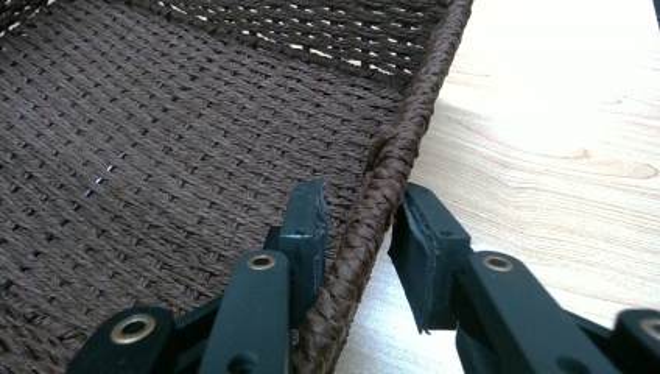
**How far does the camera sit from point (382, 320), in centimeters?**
18 centimeters

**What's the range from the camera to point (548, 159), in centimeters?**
23 centimeters

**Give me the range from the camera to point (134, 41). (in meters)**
0.29 meters

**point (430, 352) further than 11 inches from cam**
no

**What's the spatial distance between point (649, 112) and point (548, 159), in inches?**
4 inches

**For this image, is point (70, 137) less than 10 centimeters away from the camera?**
no

